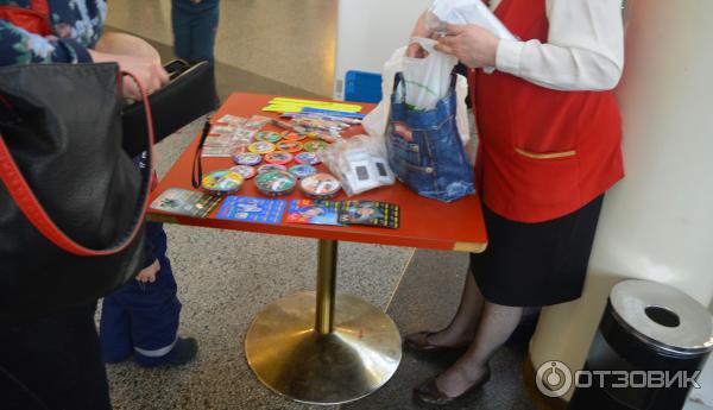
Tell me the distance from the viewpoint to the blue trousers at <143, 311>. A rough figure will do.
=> 2.1 meters
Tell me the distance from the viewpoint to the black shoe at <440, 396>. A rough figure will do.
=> 2.1 meters
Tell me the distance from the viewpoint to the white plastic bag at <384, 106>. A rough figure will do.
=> 2.0 meters
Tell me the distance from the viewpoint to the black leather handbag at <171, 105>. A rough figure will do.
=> 1.5 meters
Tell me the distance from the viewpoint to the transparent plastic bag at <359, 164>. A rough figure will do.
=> 1.8 meters
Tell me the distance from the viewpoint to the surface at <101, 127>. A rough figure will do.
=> 1.3 meters
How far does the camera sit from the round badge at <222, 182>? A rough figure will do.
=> 1.8 meters
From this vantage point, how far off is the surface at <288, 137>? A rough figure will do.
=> 2.0 meters
